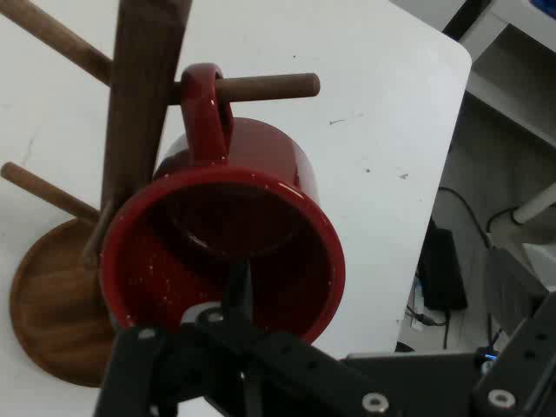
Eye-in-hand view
The depth of the point at (445, 21) is 106 centimeters.
The 3D distance between the point at (445, 21) and the point at (334, 294) comes to 99 centimeters.
In camera coordinates, the point at (423, 95) has a depth of 64 centimeters.
The camera is separated from the point at (28, 36) by 48 centimeters.
Taking depth into account, the point at (73, 79) and the point at (28, 36) are 6 centimeters apart.
The actual distance between the point at (423, 95) and the point at (225, 332) is close to 57 centimeters.
